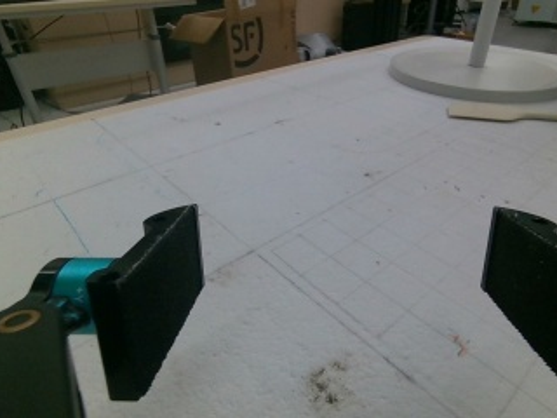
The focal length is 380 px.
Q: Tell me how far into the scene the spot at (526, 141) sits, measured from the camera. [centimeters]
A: 29.5 centimeters
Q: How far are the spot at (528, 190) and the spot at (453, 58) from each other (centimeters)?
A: 32.1 centimeters
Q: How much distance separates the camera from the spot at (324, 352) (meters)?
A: 0.147 meters
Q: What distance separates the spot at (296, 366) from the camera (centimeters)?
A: 14.3 centimeters
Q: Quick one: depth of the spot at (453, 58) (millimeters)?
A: 485 millimeters
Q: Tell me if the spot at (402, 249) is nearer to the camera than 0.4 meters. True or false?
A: true
